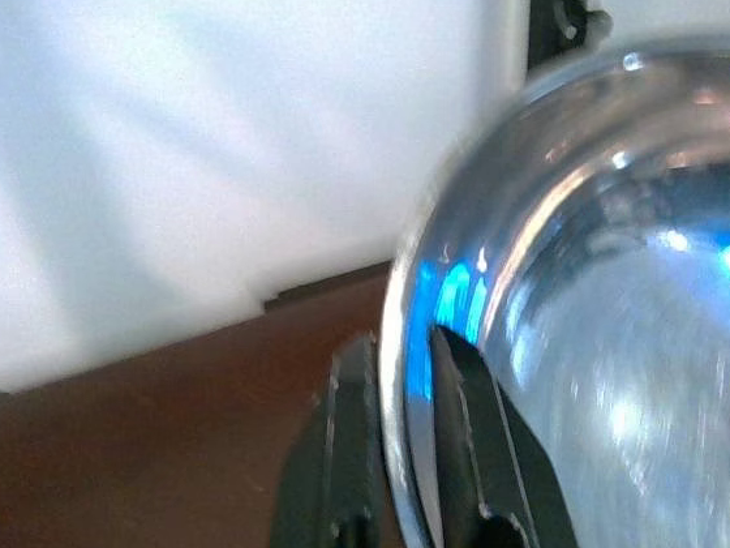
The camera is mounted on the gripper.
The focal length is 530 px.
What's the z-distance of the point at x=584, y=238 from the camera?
It's about 0.143 metres away.
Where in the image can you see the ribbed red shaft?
I can't see the ribbed red shaft here.
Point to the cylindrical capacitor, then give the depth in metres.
I can't find the cylindrical capacitor in this picture.
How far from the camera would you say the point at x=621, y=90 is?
The depth is 0.128 metres.
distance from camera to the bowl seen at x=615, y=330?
It's about 0.135 metres away.
